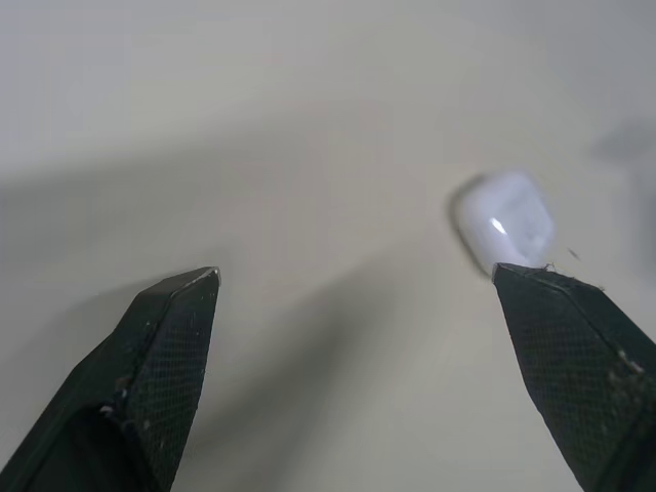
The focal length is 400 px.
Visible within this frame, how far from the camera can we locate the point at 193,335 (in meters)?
0.081

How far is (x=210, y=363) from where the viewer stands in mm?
103

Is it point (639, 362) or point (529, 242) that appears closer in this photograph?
point (639, 362)

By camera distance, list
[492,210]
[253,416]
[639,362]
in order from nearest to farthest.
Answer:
1. [639,362]
2. [253,416]
3. [492,210]

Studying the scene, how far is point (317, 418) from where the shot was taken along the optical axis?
0.383 ft

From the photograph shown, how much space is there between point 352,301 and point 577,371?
80 mm

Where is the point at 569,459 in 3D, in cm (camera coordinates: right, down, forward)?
(4.3, 3.7, 7.0)

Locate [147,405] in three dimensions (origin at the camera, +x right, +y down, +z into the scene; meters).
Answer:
(-0.028, 0.024, 0.062)

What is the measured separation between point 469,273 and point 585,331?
0.114 m

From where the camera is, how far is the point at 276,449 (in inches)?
4.09

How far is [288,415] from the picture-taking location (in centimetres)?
11.2

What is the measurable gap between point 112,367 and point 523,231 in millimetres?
170

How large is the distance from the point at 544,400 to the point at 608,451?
0.016 m

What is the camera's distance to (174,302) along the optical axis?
0.240 ft

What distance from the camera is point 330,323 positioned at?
0.133m

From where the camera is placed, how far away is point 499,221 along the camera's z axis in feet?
0.564

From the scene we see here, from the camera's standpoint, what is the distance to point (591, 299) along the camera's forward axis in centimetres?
7.1

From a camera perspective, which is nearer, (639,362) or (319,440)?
(639,362)

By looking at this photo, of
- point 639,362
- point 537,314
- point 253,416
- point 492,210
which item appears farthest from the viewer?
point 492,210

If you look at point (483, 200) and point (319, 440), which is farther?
point (483, 200)

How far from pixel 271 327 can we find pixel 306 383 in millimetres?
20

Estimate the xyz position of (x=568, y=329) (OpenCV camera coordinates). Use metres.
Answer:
(0.043, 0.015, 0.071)
